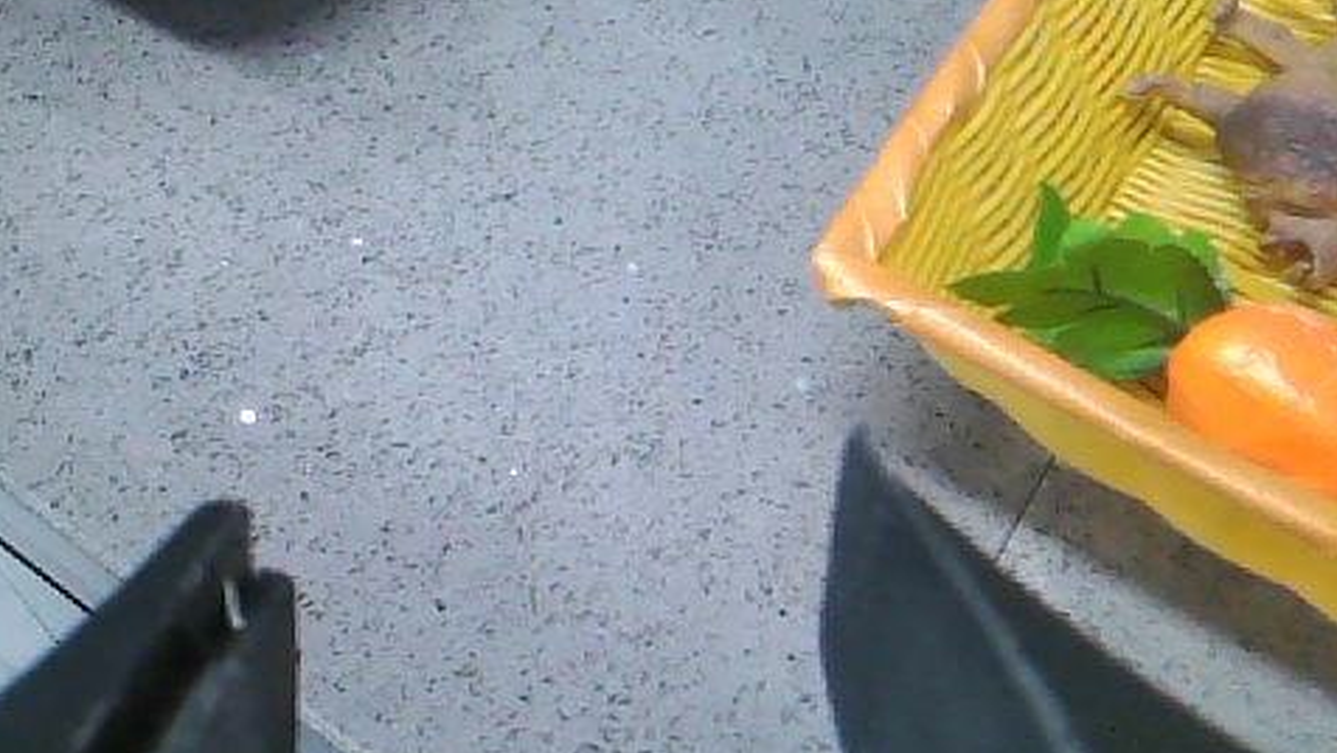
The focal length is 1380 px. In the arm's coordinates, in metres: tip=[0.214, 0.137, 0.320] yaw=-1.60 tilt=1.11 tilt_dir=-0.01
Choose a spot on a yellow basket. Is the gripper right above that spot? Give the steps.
Yellow basket: at (1006, 77)
Where the gripper would land: below the picture
Error right in the picture ~ 0.113 m
Error up in the picture ~ 0.205 m
Picture right, in the arm's axes = (cos(yaw), sin(yaw)) = (cos(-1.60), sin(-1.60)) = (-0.029, -1.000)
Picture up, in the arm's axes = (-sin(yaw), cos(yaw)) = (1.000, -0.029)
Move = error right * picture right + error up * picture up = 0.113 * (-0.029, -1.000) + 0.205 * (1.000, -0.029) = (0.202, -0.119) m
Target = tip + move = (0.214, 0.137) + (0.202, -0.119) = (0.416, 0.018) m
Length of the move = sqrt(0.202**2 + (-0.119)**2) = 0.234 m
Lined up (within 0.02 m)? 0.234 >= 0.02, so no
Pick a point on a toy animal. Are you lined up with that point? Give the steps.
Toy animal: at (1307, 136)
Where the gripper would land: below the picture
Error right in the picture ~ 0.190 m
Error up in the picture ~ 0.201 m
Picture right, in the arm's axes = (cos(yaw), sin(yaw)) = (cos(-1.60), sin(-1.60)) = (-0.029, -1.000)
Picture up, in the arm's axes = (-sin(yaw), cos(yaw)) = (1.000, -0.029)
Move = error right * picture right + error up * picture up = 0.190 * (-0.029, -1.000) + 0.201 * (1.000, -0.029) = (0.195, -0.196) m
Target = tip + move = (0.214, 0.137) + (0.195, -0.196) = (0.409, -0.059) m
Length of the move = sqrt(0.195**2 + (-0.196)**2) = 0.276 m
Lined up (within 0.02 m)? 0.276 >= 0.02, so no
